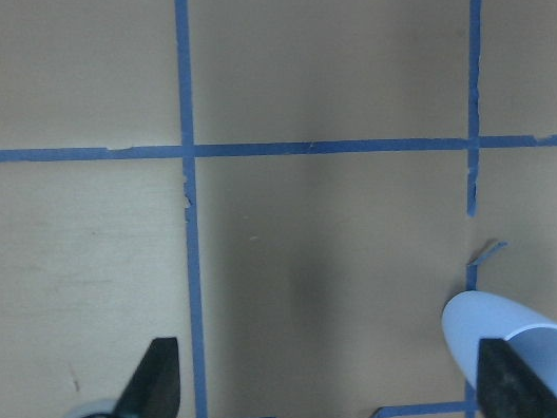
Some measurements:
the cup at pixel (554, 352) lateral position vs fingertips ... 18.6 cm to the right.
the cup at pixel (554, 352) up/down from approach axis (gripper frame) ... 9.8 cm down.
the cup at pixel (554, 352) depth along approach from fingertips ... 19.6 cm.
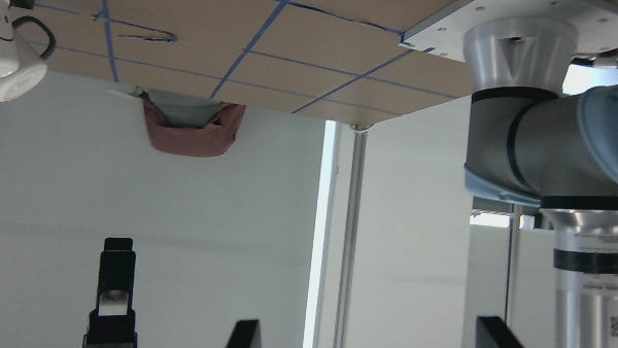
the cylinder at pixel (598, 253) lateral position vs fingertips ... 26.3 cm to the right.
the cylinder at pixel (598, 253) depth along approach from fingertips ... 32.9 cm.
